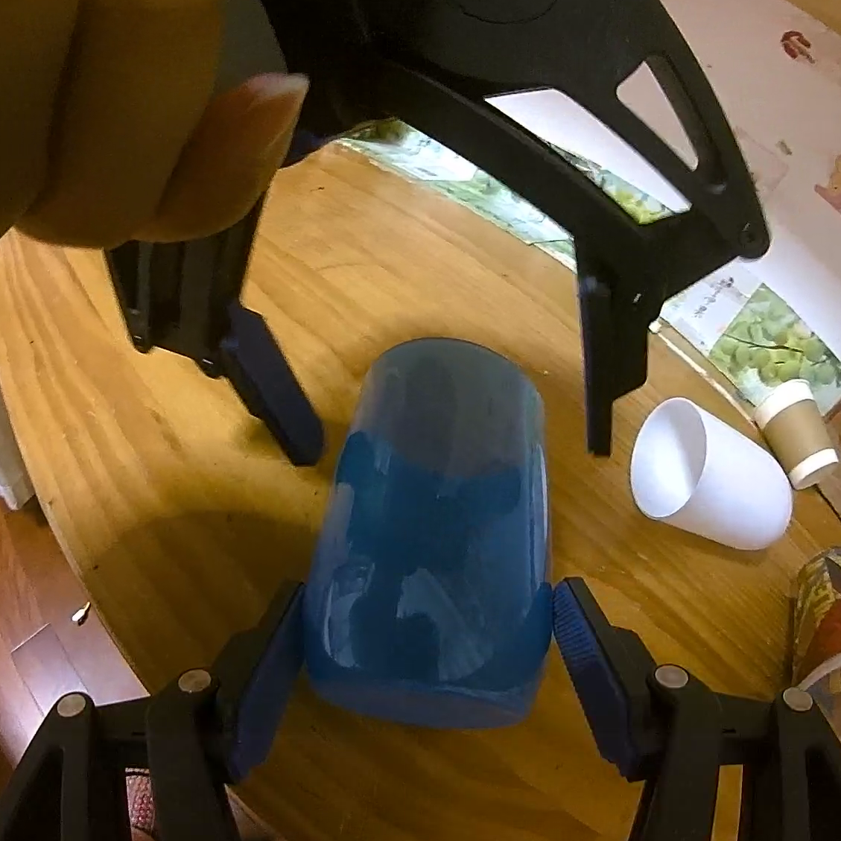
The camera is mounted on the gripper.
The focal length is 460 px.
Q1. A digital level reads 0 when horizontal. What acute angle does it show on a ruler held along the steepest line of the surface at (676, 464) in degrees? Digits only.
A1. 86

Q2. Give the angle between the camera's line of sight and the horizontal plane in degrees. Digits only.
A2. 42

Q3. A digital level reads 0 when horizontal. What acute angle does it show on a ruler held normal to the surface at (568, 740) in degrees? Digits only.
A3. 90

